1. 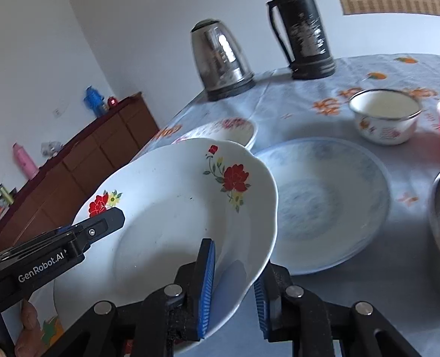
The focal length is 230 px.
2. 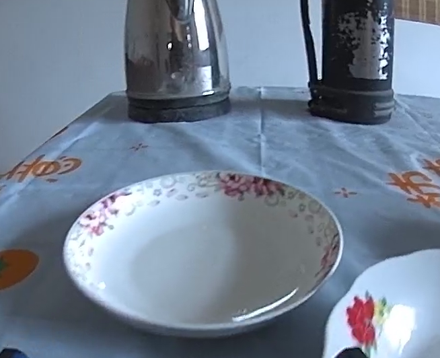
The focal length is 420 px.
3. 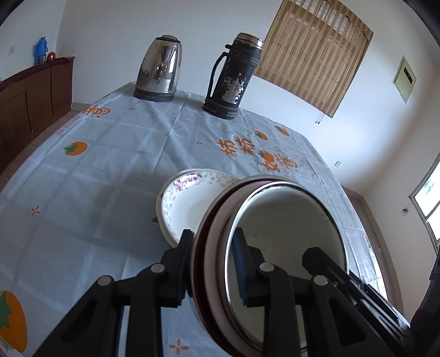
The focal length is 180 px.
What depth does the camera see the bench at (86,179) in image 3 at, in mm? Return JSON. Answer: {"value_mm": 242}
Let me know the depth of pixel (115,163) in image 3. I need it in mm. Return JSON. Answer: {"value_mm": 294}
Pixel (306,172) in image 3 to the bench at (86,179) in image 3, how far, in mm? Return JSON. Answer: {"value_mm": 624}
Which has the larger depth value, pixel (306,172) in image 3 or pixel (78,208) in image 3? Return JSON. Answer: {"value": "pixel (306,172) in image 3"}
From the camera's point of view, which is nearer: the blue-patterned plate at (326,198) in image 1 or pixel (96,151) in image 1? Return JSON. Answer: {"value": "blue-patterned plate at (326,198) in image 1"}
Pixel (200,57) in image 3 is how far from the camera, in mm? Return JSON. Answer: {"value_mm": 1511}
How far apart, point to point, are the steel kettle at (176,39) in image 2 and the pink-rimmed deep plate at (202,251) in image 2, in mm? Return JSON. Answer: {"value_mm": 367}
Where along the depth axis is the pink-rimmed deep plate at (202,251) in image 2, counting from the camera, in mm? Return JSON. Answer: {"value_mm": 285}
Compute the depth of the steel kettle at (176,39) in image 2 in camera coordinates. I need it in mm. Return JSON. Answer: {"value_mm": 553}
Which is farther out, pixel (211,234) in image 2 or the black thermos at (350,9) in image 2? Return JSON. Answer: {"value": "black thermos at (350,9) in image 2"}
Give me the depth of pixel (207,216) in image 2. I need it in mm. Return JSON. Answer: {"value_mm": 318}
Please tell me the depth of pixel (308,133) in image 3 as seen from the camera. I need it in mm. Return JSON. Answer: {"value_mm": 2062}
